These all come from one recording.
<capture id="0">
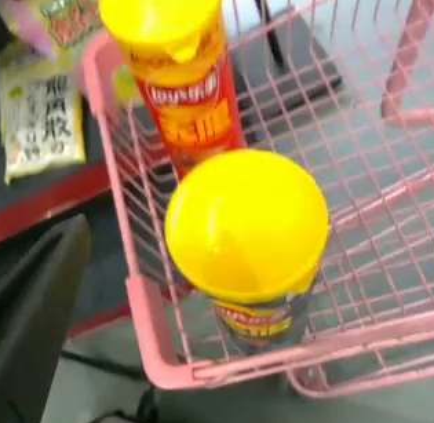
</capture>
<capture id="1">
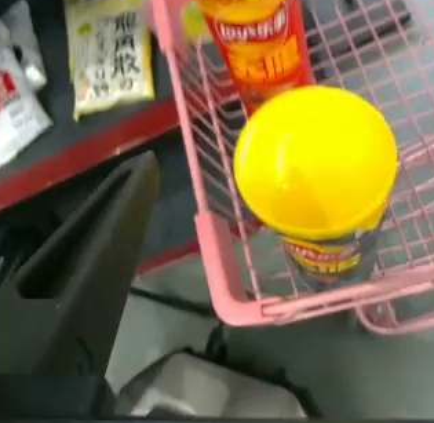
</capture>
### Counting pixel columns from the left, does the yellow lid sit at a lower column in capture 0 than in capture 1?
Yes

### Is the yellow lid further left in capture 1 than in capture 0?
No

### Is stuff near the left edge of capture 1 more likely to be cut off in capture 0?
Yes

